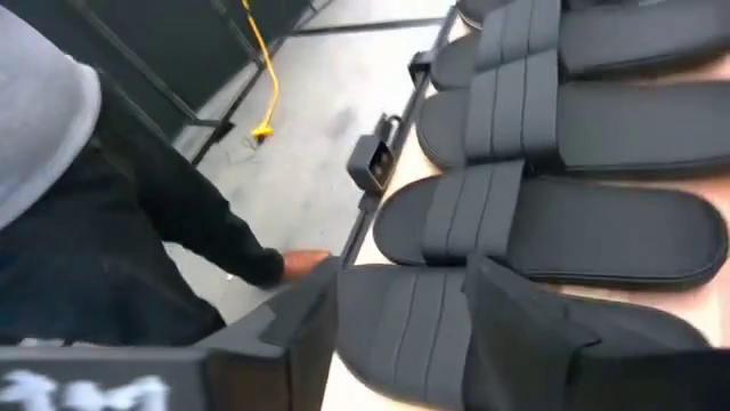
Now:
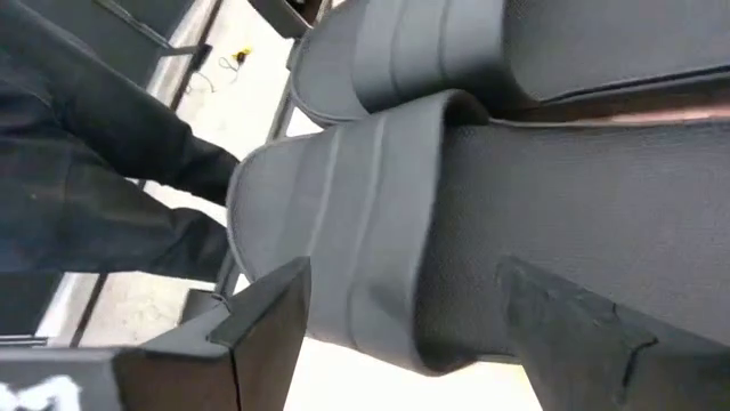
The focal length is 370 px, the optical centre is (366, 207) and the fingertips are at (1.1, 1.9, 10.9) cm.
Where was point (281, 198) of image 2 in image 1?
[371, 308]
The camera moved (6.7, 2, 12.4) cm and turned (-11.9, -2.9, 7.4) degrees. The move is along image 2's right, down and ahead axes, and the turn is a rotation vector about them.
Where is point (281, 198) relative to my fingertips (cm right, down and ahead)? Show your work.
In image 1: (371, 308)
Lens distortion: small
Without the rotation = (371, 308) rotated by (11.9, 2.9, -7.4) degrees = (397, 227)
Shift in x = 397 - 281 = 116 px
Pixels from centre = 397 - 366 = 31 px
Depth = (focal length × move right - pixels from centre × move ahead) / shift = (370 × 6.7 - 31 × 12.4) / 116 = (2479 - 384.4) / 116 = 2094.6 / 116 = 18.1 cm
Right of the camera = (x - centre x) × depth / focal length = (281 - 366) × 18.1 / 370 = -4.2 cm
Down from the camera = (y - centre y) × depth / focal length = (198 - 207) × 18.1 / 370 = -0.4 cm
Offset = (right, down, depth) - fingertips = (-4.2, -0.4, 18.1) - (1.1, 1.9, 10.9) = (-5.3, -2.3, 7.2) cm
Between the fingers? no
